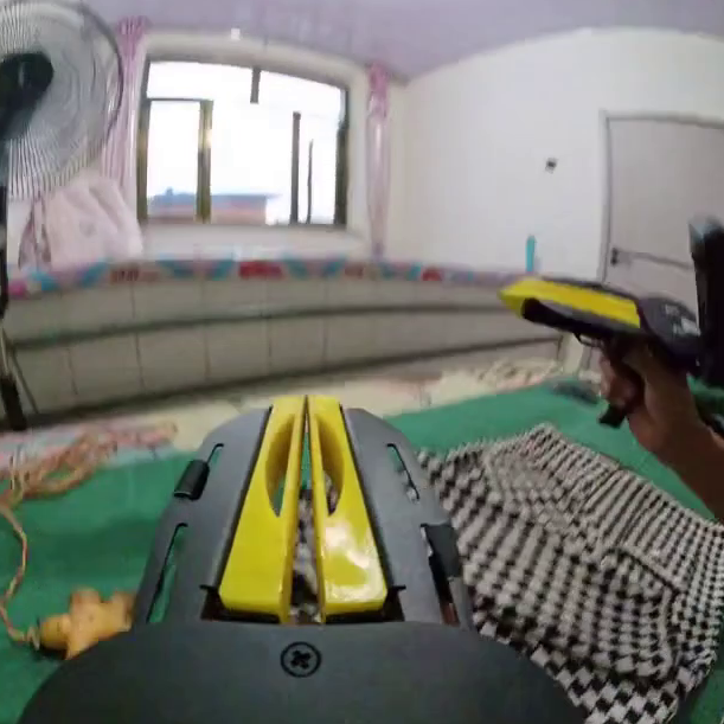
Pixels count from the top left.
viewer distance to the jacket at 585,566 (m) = 0.3
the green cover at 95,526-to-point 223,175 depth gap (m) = 2.2
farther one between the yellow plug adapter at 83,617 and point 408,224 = point 408,224
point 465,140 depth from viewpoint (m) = 2.7
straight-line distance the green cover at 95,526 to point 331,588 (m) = 0.4
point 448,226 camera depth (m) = 3.0
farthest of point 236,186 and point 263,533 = point 236,186
